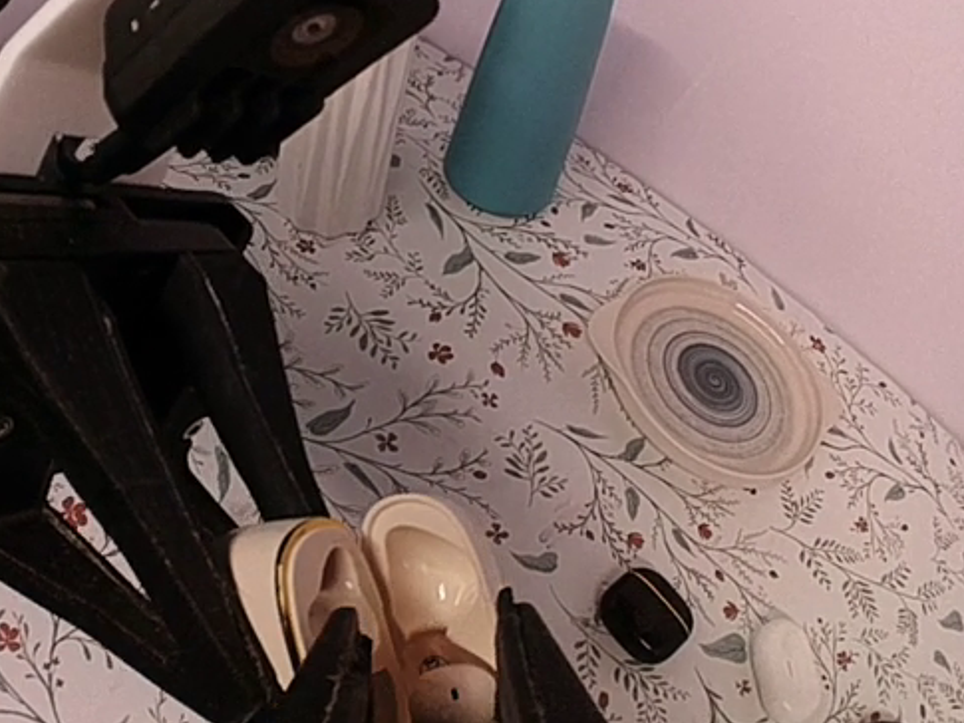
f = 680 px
With the gripper fixed, is moving the teal vase seen at (535, 66) to the right what it would take to align them?
A. Yes
B. No
=> B
Horizontally in the image, is the ribbed white vase seen at (332, 165) on the left or the right of the teal vase seen at (535, 66)?
A. right
B. left
=> B
Which vertical direction in the image should the gripper move in to avoid contact with the teal vase seen at (535, 66)?
A. up
B. down
=> B
